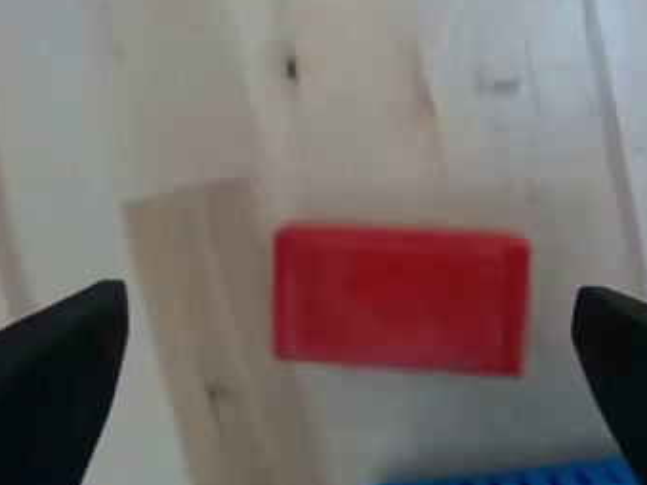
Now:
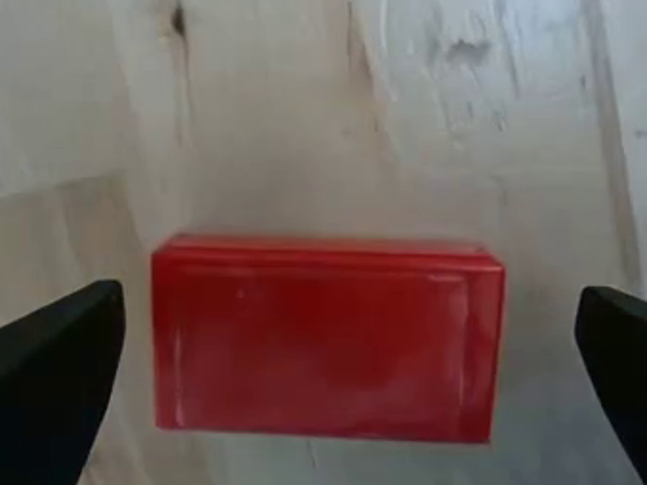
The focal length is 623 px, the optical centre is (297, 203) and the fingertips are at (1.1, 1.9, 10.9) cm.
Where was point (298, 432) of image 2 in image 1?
[375, 364]
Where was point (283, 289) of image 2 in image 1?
[366, 260]
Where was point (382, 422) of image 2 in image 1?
[438, 359]
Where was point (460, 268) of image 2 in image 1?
[497, 247]
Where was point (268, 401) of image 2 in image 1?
[353, 341]
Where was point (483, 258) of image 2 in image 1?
[515, 240]
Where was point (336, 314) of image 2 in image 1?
[404, 278]
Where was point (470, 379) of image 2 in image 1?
[504, 328]
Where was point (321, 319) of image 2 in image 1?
[393, 282]
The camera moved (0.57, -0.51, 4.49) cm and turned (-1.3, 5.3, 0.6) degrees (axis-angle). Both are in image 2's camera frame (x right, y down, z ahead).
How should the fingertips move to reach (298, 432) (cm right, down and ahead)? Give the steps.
Match in image 1: (375, 364)
Lens distortion: small
Without the rotation = (375, 364) rotated by (1.3, -5.3, -0.6) degrees = (318, 347)
Disparity in y = 347 - 432 = -85 px
Pixels from centre = 347 - 203 = 144 px
Depth = (focal length * move down - pixels from centre * move ahead) / disparity = (623 * (-0.51) - 144 * 4.49) / (-85) = (-317.73 - 646.56) / (-85) = -964.29 / (-85) = 11.3 cm
Right of the camera = (x - centre x) * depth / focal length = (298 - 297) * 11.3 / 623 = 0.0 cm
Down from the camera = (y - centre y) * depth / focal length = (432 - 203) * 11.3 / 623 = 4.2 cm
From the fingertips = (right, down, depth) - fingertips = (0.0, 4.2, 11.3) - (1.1, 1.9, 10.9) = (-1.1, 2.3, 0.4) cm
Between the fingers? no
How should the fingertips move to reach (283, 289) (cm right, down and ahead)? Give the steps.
Match in image 1: (366, 260)
Lens distortion: small
Without the rotation = (366, 260) rotated by (1.3, -5.3, -0.6) degrees = (309, 245)
Disparity in y = 245 - 289 = -44 px
Pixels from centre = 245 - 203 = 42 px
Depth = (focal length * move down - pixels from centre * move ahead) / disparity = (623 * (-0.51) - 42 * 4.49) / (-44) = (-317.73 - 188.58) / (-44) = -506.31 / (-44) = 11.5 cm
Right of the camera = (x - centre x) * depth / focal length = (283 - 297) * 11.5 / 623 = -0.3 cm
Down from the camera = (y - centre y) * depth / focal length = (289 - 203) * 11.5 / 623 = 1.6 cm
From the fingertips = (right, down, depth) - fingertips = (-0.3, 1.6, 11.5) - (1.1, 1.9, 10.9) = (-1.4, -0.3, 0.6) cm
Between the fingers? maybe
